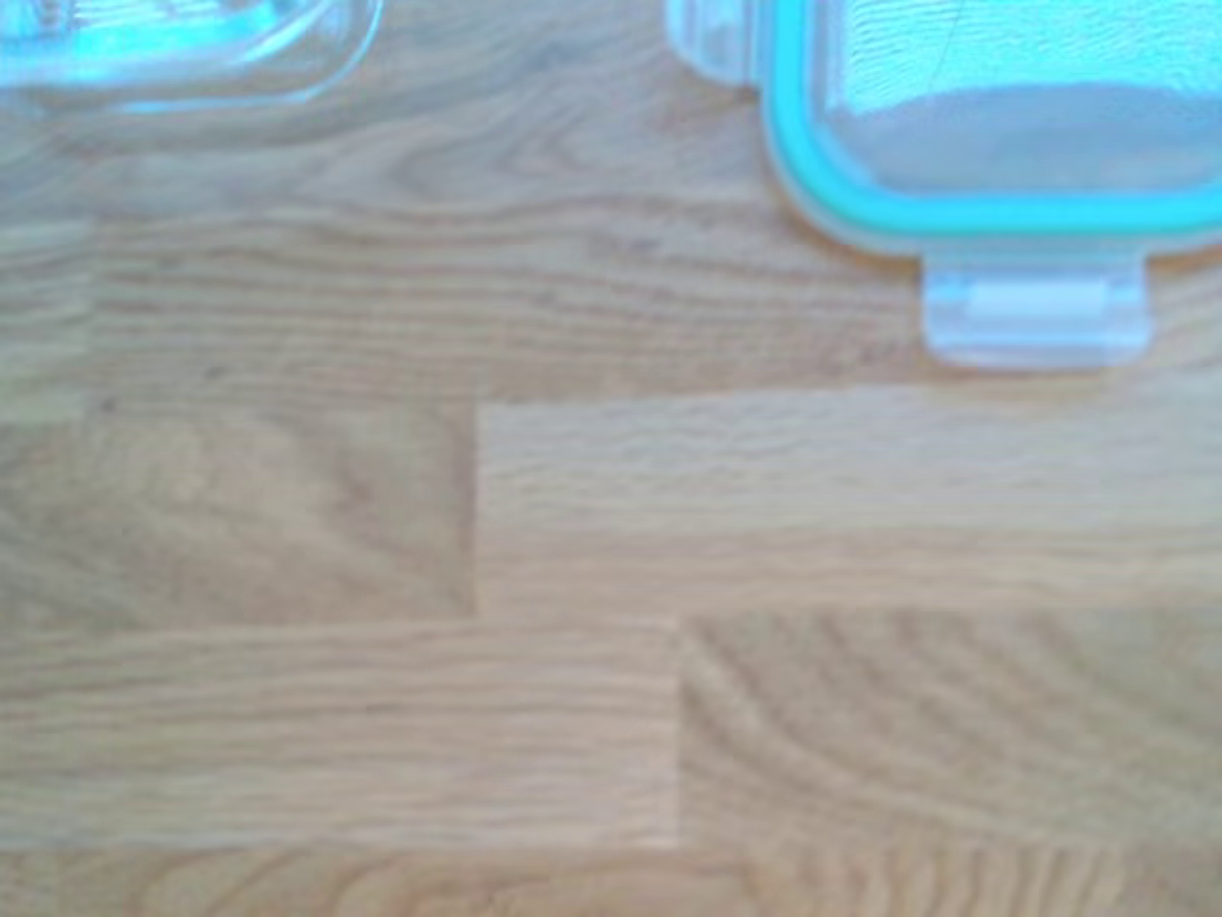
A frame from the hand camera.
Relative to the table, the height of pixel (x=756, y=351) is 0 mm.
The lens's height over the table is 274 mm.
